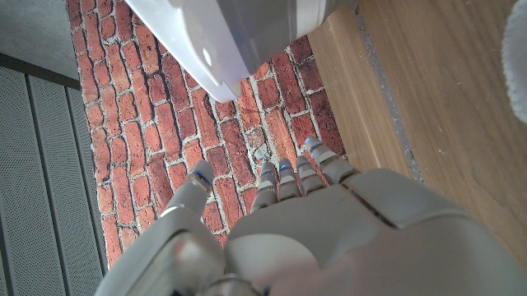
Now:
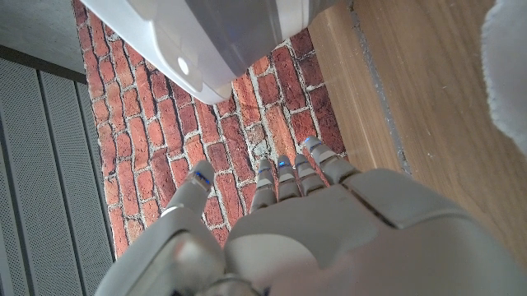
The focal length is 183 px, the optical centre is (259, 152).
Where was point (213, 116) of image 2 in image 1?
[213, 120]
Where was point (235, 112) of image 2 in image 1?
[235, 116]
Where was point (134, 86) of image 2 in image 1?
[131, 90]
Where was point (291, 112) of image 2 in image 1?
[291, 115]
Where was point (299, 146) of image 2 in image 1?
[300, 150]
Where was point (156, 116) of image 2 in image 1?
[153, 120]
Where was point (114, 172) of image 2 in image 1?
[107, 178]
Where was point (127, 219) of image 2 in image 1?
[121, 228]
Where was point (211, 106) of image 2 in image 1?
[211, 110]
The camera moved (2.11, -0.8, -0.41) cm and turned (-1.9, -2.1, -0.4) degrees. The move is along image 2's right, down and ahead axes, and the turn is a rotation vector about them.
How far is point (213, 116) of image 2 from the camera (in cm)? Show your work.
Same point in image 1: (213, 120)
Lens distortion: small
Corrected for the turn = (213, 120) rotated by (1.9, 2.1, 0.4) degrees = (220, 114)
Shift in x = 220 - 213 = 7 px, too small to triangulate
Depth by eye ~ 58.4 cm
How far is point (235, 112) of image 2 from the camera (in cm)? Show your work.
Same point in image 1: (235, 116)
Lens distortion: small
Corrected for the turn = (235, 116) rotated by (1.9, 2.1, 0.4) degrees = (242, 110)
Shift in x = 242 - 235 = 7 px, too small to triangulate
Depth by eye ~ 57.1 cm
